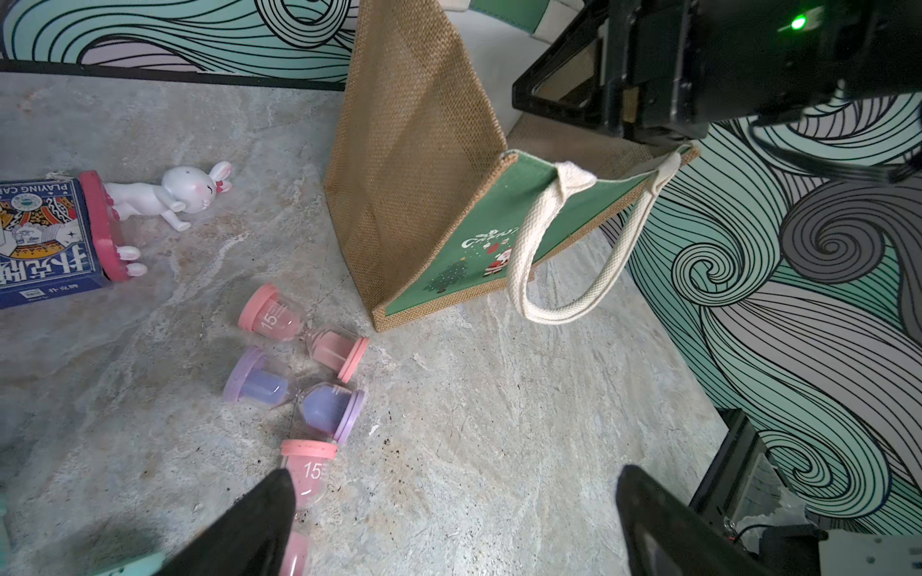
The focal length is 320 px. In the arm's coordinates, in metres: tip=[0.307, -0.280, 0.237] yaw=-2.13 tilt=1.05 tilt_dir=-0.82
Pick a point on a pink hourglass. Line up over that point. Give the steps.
Pink hourglass: pixel (307, 479)
Where the gripper would land: (341, 487)
Gap right in the picture ≈ -0.031 m
Gap up in the picture ≈ 0.004 m
Picture right, in the arm's axes = (cos(yaw), sin(yaw)) = (cos(-2.13), sin(-2.13)) = (-0.531, -0.848)
Picture up, in the arm's axes = (-sin(yaw), cos(yaw)) = (0.848, -0.531)
Move = gap right · picture right + gap up · picture up = -0.031 · (-0.531, -0.848) + 0.004 · (0.848, -0.531) = (0.020, 0.024) m
New position = tip + move = (0.307, -0.280) + (0.020, 0.024) = (0.327, -0.256) m
Length of the move = √(0.020² + 0.024²) = 0.031 m
Lined up already (within 0.02 m)? 0.031 ≥ 0.02, so no
